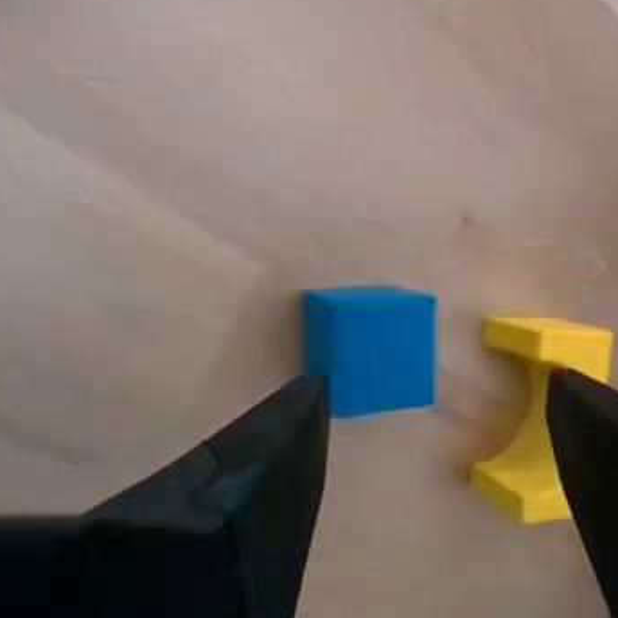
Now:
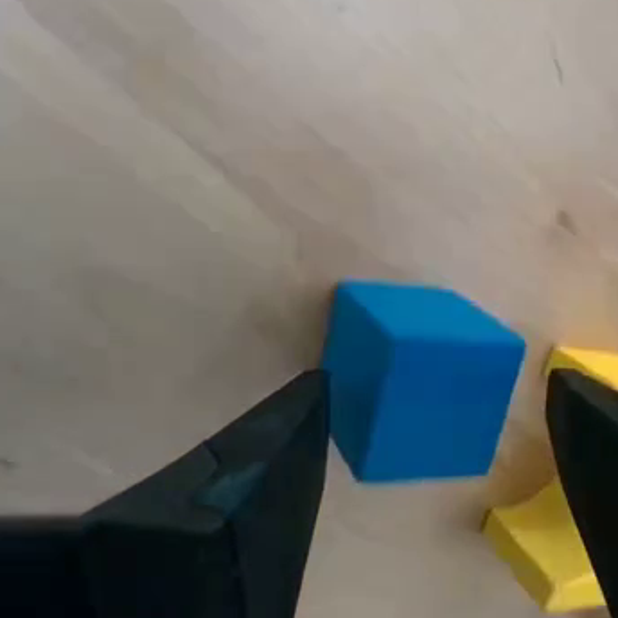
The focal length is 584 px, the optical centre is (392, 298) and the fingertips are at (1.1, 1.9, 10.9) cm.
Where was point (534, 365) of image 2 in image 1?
[474, 334]
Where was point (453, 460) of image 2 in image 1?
[407, 391]
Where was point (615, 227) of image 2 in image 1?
[513, 221]
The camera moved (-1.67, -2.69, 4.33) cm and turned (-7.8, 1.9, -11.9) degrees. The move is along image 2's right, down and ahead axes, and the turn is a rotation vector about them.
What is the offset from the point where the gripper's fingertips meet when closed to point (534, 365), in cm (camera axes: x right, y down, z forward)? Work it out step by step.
In image 1: (474, 334)
Lens distortion: small
Corrected for the turn = (474, 334) rotated by (7.8, -1.9, 11.9) degrees = (453, 269)
Parallax in y = 269 - 365 = -96 px
Pixels from centre = 269 - 298 = -29 px
Depth = (focal length * move down - pixels from centre * move ahead) / parallax = (584 * (-2.69) - (-29) * 4.33) / (-96) = (-1570.96 - (-125.57)) / (-96) = -1445.39 / (-96) = 15.1 cm
Right of the camera = (x - centre x) * depth / focal length = (534 - 392) * 15.1 / 584 = 3.7 cm
Down from the camera = (y - centre y) * depth / focal length = (365 - 298) * 15.1 / 584 = 1.7 cm
From the fingertips = (right, down, depth) - fingertips = (3.7, 1.7, 15.1) - (1.1, 1.9, 10.9) = (2.6, -0.2, 4.2) cm
If I closed now, would that point be between the fingertips? no
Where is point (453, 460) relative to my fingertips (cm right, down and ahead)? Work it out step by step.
In image 1: (407, 391)
Lens distortion: small
Corrected for the turn = (407, 391) rotated by (7.8, -1.9, 11.9) degrees = (377, 310)
Parallax in y = 310 - 460 = -150 px
Pixels from centre = 310 - 298 = 12 px
Depth = (focal length * move down - pixels from centre * move ahead) / parallax = (584 * (-2.69) - 12 * 4.33) / (-150) = (-1570.96 - 51.96) / (-150) = -1622.92 / (-150) = 10.8 cm
Right of the camera = (x - centre x) * depth / focal length = (453 - 392) * 10.8 / 584 = 1.1 cm
Down from the camera = (y - centre y) * depth / focal length = (460 - 298) * 10.8 / 584 = 3.0 cm
From the fingertips = (right, down, depth) - fingertips = (1.1, 3.0, 10.8) - (1.1, 1.9, 10.9) = (0.0, 1.1, -0.1) cm
If I closed now, would that point be between the fingertips? maybe
